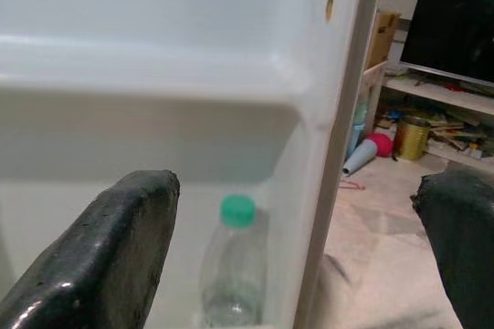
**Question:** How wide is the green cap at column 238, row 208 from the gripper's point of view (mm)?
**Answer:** I'd say 28 millimeters.

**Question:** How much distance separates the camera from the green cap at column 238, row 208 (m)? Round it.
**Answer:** The green cap at column 238, row 208 sits about 0.30 meters away.

